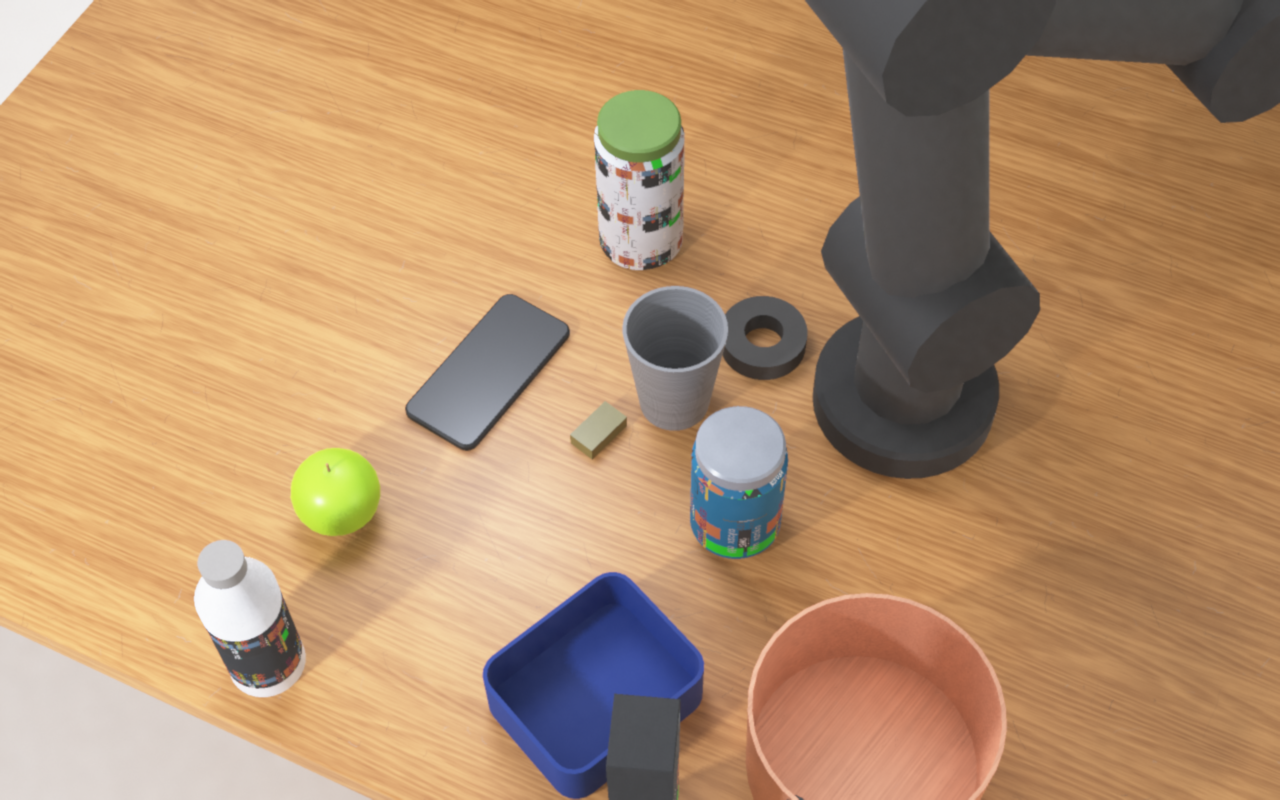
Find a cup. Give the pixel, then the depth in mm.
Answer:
(674, 343), 1362 mm

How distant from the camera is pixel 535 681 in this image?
1.246 m

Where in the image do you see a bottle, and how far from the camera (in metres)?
(248,620), 1.150 metres

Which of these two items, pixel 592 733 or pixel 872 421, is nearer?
pixel 592 733

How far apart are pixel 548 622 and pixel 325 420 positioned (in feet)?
0.903

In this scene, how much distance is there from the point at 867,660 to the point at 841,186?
1.476 ft

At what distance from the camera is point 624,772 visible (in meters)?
1.016

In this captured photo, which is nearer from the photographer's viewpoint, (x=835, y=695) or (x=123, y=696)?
(x=835, y=695)

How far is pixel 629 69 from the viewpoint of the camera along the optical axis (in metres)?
1.576

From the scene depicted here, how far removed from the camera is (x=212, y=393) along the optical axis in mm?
1388

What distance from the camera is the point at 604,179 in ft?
4.484

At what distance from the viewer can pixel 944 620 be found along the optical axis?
1.168m

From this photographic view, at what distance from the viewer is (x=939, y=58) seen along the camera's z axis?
0.924 meters

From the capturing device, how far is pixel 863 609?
1.192 metres

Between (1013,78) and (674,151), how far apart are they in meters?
0.395

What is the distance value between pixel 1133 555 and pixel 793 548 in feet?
0.841

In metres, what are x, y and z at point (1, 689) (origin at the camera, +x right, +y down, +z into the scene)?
(-0.758, 0.344, 2.042)

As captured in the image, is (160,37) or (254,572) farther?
(160,37)

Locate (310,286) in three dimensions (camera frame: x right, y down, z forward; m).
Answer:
(-0.277, -0.095, 1.446)
